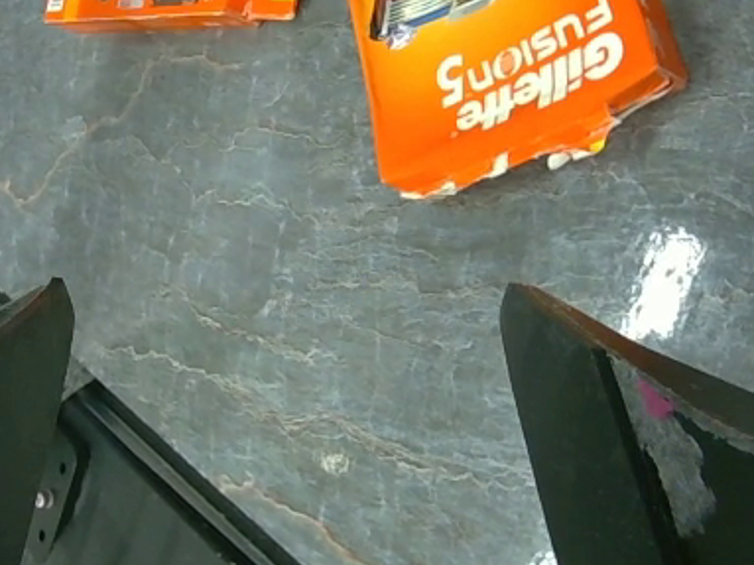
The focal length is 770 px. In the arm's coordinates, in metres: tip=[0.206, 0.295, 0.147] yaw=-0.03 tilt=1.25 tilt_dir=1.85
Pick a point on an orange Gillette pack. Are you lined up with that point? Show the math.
Orange Gillette pack: pixel (510, 18)
Spot straight below the gripper: (577, 340)
Error right in the picture: about 0.000 m
Error up in the picture: about 0.102 m
Picture right, in the arm's axes = (cos(yaw), sin(yaw)) = (cos(-0.03), sin(-0.03)) = (1.000, -0.030)
Picture up, in the arm's axes = (-sin(yaw), cos(yaw)) = (0.030, 1.000)
Move = error right * picture right + error up * picture up = 0.000 * (1.000, -0.030) + 0.102 * (0.030, 1.000) = (0.003, 0.102) m
Target = tip + move = (0.206, 0.295) + (0.003, 0.102) = (0.209, 0.397) m
Distance to move = sqrt(0.003^2 + 0.102^2) = 0.102 m
Lined up (within 0.02 m)? 0.102 >= 0.02, so no
